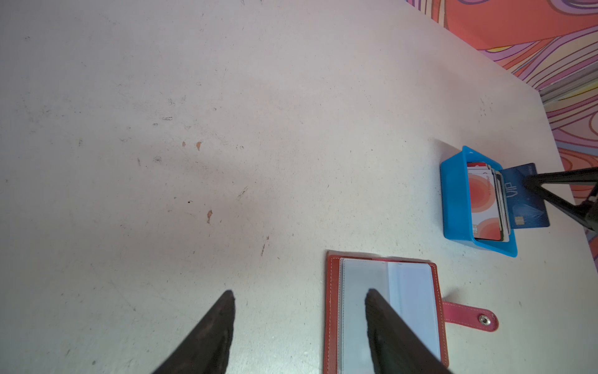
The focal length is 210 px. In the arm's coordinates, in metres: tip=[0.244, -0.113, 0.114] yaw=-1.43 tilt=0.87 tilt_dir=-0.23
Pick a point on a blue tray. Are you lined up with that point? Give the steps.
Blue tray: pixel (453, 168)
Going straight down, the gripper lands at: (251, 283)
Error right in the picture ≈ 0.275 m
Error up in the picture ≈ 0.135 m
Picture right, in the arm's axes = (cos(yaw), sin(yaw)) = (cos(-1.43), sin(-1.43)) = (0.140, -0.990)
Picture up, in the arm's axes = (-sin(yaw), cos(yaw)) = (0.990, 0.140)
Move = error right × picture right + error up × picture up = 0.275 × (0.140, -0.990) + 0.135 × (0.990, 0.140) = (0.172, -0.253) m
New position = tip + move = (0.244, -0.113) + (0.172, -0.253) = (0.416, -0.366) m
Distance to move = √(0.172² + (-0.253)²) = 0.306 m
Lined up (within 0.02 m)? 0.306 ≥ 0.02, so no
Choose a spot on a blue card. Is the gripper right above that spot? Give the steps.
Blue card: pixel (526, 207)
Going straight down, the gripper lands at: (251, 283)
Error right in the picture ≈ 0.351 m
Error up in the picture ≈ 0.081 m
Picture right, in the arm's axes = (cos(yaw), sin(yaw)) = (cos(-1.43), sin(-1.43)) = (0.140, -0.990)
Picture up, in the arm's axes = (-sin(yaw), cos(yaw)) = (0.990, 0.140)
Move = error right × picture right + error up × picture up = 0.351 × (0.140, -0.990) + 0.081 × (0.990, 0.140) = (0.129, -0.336) m
New position = tip + move = (0.244, -0.113) + (0.129, -0.336) = (0.373, -0.449) m
Distance to move = √(0.129² + (-0.336)²) = 0.360 m
Lined up (within 0.02 m)? 0.360 ≥ 0.02, so no
